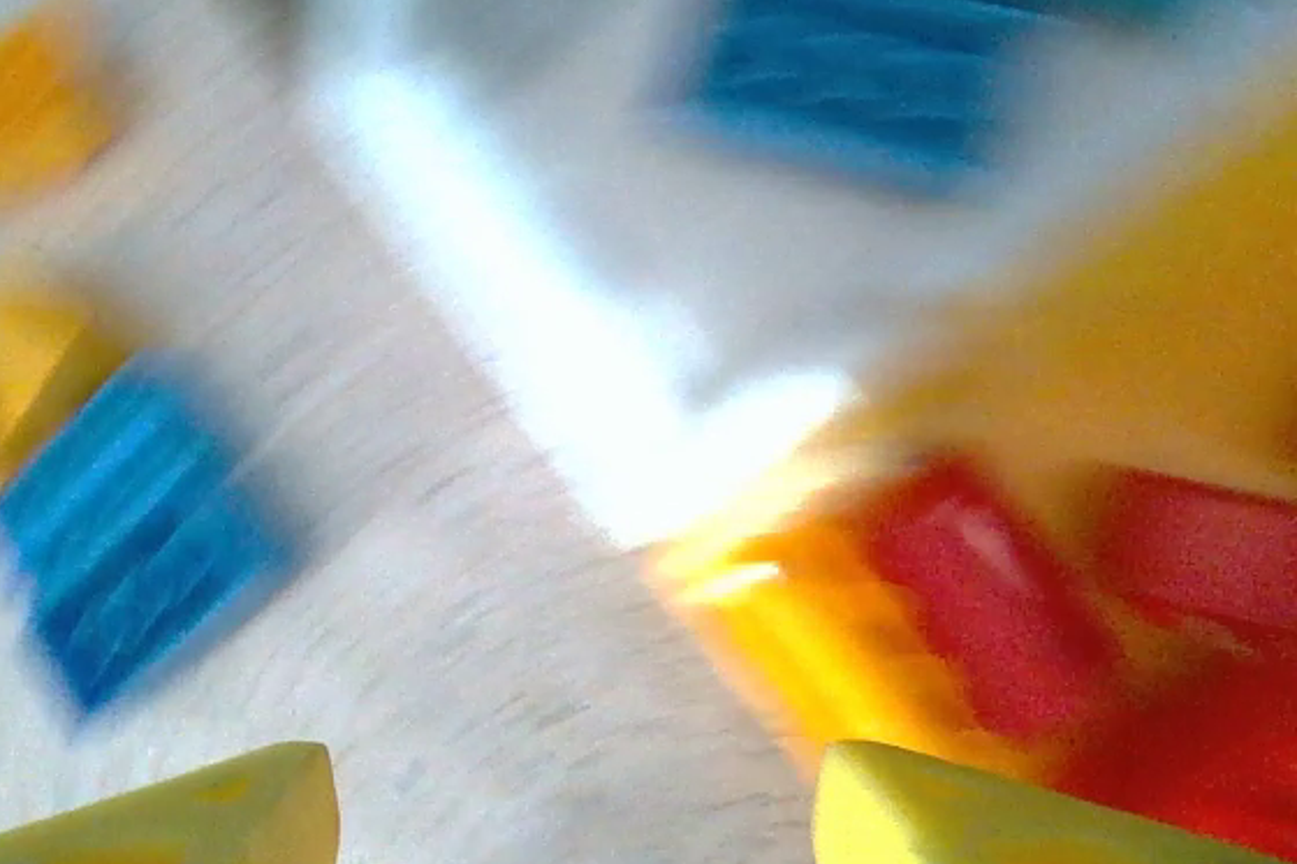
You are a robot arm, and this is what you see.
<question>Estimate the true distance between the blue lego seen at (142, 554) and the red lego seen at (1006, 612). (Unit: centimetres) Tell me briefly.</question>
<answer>My estimate is 18.7 centimeters.</answer>
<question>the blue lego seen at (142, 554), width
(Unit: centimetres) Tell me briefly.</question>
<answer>Approximately 6.0 centimeters.</answer>
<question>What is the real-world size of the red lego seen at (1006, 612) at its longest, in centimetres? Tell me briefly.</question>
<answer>About 5.1 centimeters.</answer>
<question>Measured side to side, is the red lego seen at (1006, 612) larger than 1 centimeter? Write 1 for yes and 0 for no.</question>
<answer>1</answer>
